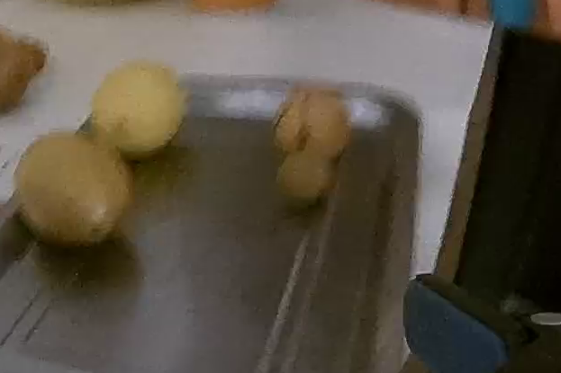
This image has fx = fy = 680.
<question>Width of the small tan round fruit at pixel (70, 182) please. Tell me briefly.</question>
<answer>5.5 cm</answer>
<question>Give me the range from the camera to the metal tray. Answer in a sentence.</question>
<answer>The depth is 27.1 cm.</answer>
